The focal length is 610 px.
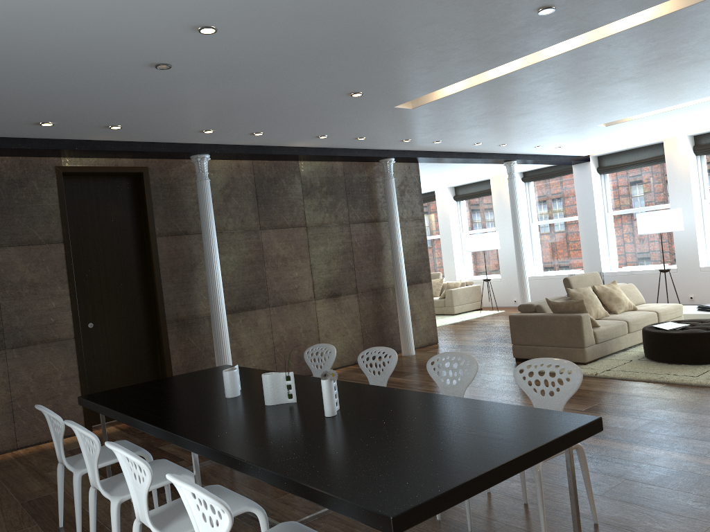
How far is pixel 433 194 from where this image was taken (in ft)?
52.3

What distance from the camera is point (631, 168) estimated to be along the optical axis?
11863 millimetres

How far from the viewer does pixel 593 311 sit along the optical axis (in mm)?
7762

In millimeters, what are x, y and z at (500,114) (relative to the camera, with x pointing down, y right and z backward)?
(-1785, 1719, -7244)

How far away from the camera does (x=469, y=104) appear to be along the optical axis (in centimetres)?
653

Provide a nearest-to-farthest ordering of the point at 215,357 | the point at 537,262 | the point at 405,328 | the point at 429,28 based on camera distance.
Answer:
the point at 429,28 < the point at 215,357 < the point at 405,328 < the point at 537,262

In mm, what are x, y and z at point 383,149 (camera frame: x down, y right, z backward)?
(-1650, 409, -8734)

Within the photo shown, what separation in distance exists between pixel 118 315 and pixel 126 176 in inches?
62.8

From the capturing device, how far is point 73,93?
4682 mm

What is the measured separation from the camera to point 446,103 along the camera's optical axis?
6.38m

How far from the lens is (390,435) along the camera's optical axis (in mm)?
2647

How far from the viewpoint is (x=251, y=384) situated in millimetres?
4193

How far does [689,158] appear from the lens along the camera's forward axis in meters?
10.8

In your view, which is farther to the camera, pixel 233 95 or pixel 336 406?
pixel 233 95

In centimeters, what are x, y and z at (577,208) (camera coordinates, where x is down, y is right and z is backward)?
(-118, 453, -1250)

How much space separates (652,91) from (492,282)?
25.7 feet

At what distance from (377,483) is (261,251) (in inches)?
236

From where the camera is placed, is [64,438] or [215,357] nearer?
[64,438]

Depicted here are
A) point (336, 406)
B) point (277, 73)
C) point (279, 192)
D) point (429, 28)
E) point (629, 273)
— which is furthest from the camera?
point (629, 273)

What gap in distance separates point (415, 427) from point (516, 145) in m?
7.87

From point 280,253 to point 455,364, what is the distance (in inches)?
106

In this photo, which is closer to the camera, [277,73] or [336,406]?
[336,406]

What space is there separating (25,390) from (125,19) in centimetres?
421
